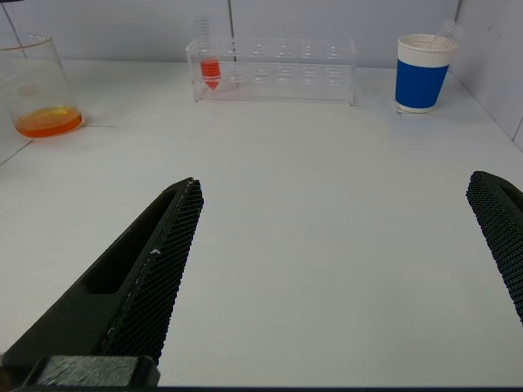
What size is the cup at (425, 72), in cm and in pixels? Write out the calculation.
Actual size ≈ 10.9 cm
Endpoints: (423, 112), (428, 34)
Apparent size = √((428 − 423)² + (112 − 34)²) = 78 px
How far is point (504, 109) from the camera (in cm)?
47.2
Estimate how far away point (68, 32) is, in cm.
64.4
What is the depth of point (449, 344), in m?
0.23
